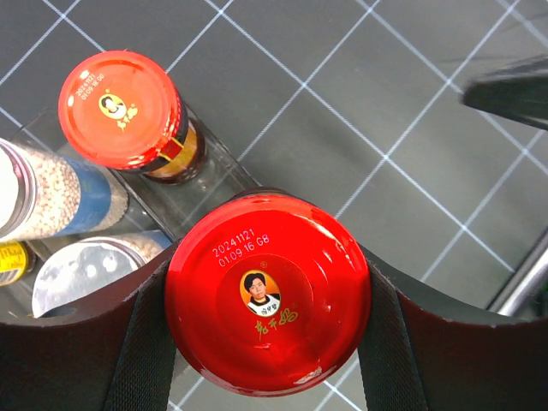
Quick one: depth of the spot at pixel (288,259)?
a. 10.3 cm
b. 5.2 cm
a
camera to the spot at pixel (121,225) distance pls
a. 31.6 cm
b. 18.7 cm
a
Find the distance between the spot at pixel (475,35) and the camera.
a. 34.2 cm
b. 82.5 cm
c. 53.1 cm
a
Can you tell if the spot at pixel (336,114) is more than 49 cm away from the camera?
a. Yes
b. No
b
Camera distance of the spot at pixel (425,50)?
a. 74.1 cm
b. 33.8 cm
b
